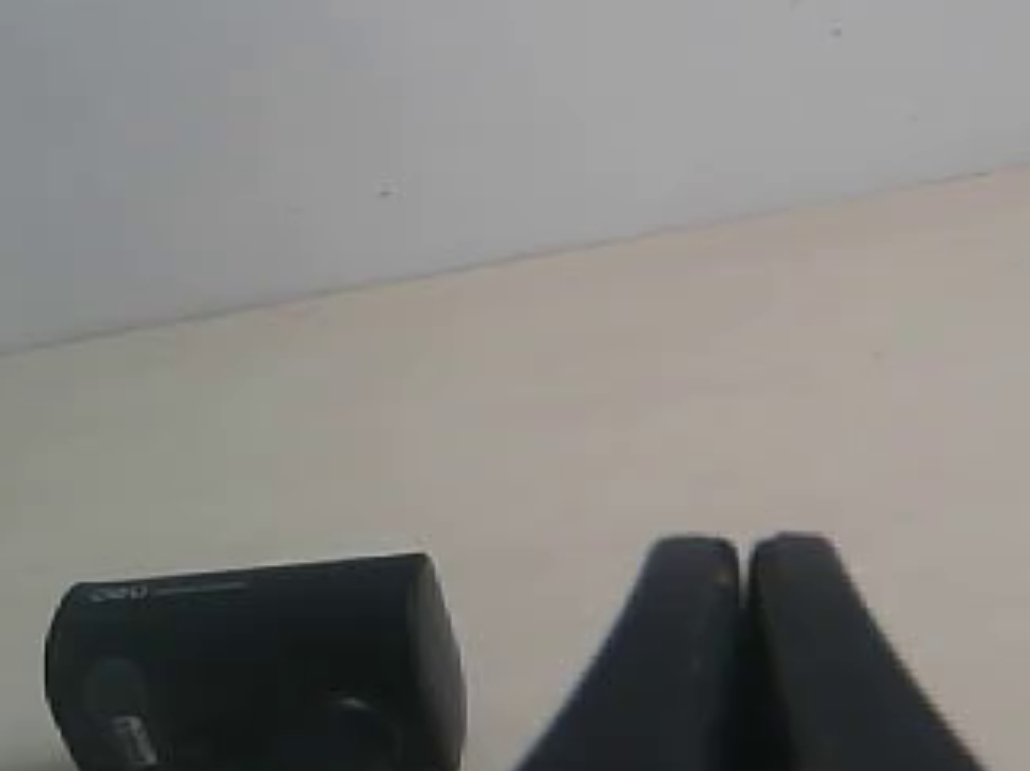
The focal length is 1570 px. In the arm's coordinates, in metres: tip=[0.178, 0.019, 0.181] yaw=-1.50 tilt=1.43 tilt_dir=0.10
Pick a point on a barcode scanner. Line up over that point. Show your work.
Barcode scanner: at (263, 708)
Spot straight below the gripper: below the picture
Offset right in the picture: about -0.151 m
Offset up in the picture: about 0.196 m
Picture right, in the arm's axes = (cos(yaw), sin(yaw)) = (cos(-1.50), sin(-1.50)) = (0.071, -0.997)
Picture up, in the arm's axes = (-sin(yaw), cos(yaw)) = (0.997, 0.071)
Move = offset right * picture right + offset up * picture up = -0.151 * (0.071, -0.997) + 0.196 * (0.997, 0.071) = (0.185, 0.164) m
Goal = tip + move = (0.178, 0.019) + (0.185, 0.164) = (0.363, 0.183) m
Length of the move = sqrt(0.185^2 + 0.164^2) = 0.247 m
Lined up before moving (within 0.02 m)? 0.247 >= 0.02, so no
